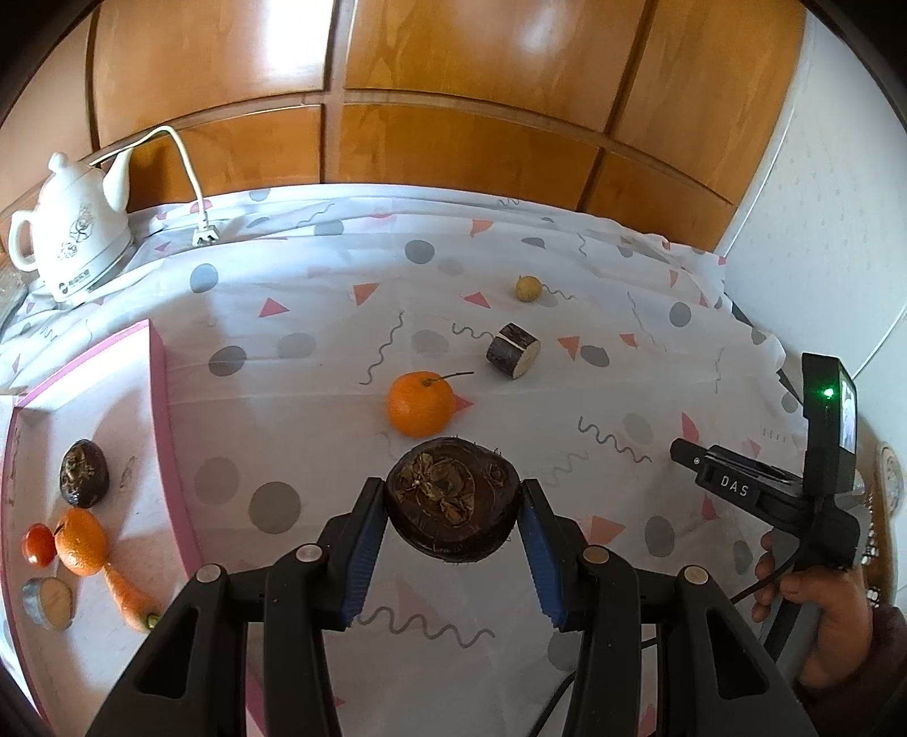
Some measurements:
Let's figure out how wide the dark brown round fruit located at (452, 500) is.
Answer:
approx. 1.7 inches
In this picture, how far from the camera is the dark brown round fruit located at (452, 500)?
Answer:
approx. 4.1 inches
